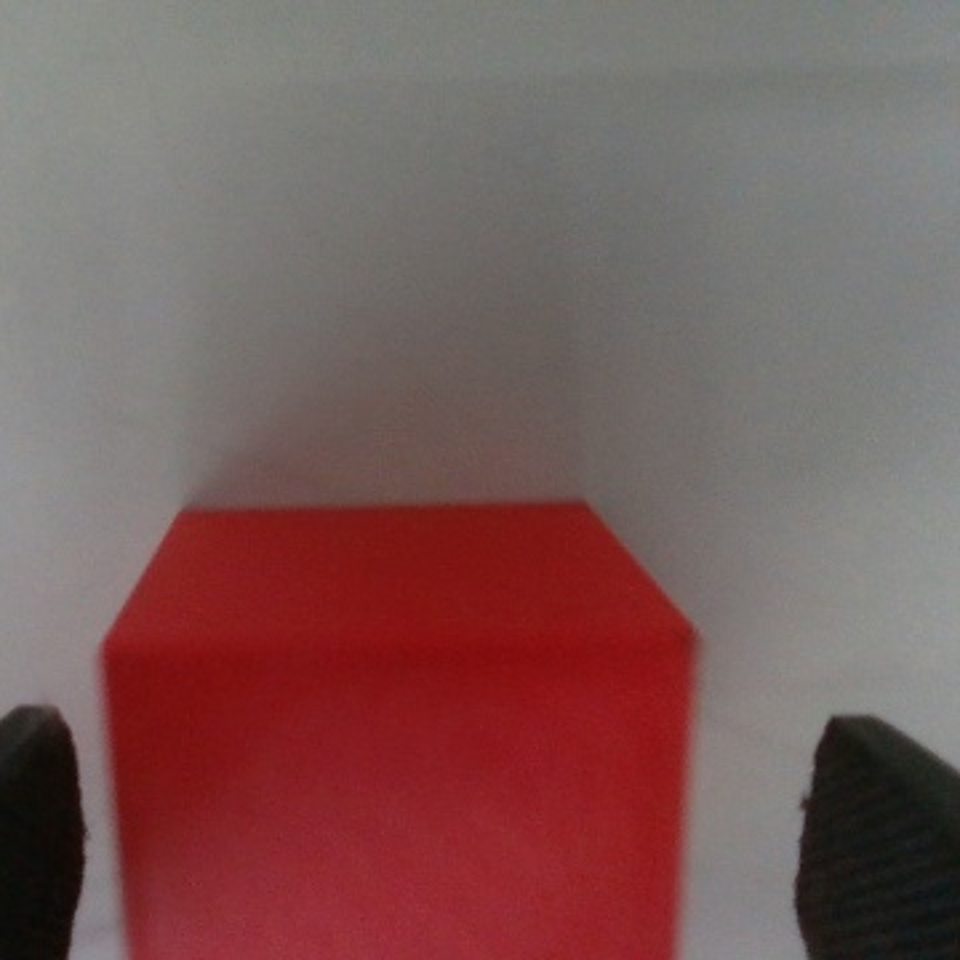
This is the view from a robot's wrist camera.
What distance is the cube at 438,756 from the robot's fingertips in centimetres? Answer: 0.9 cm, roughly.
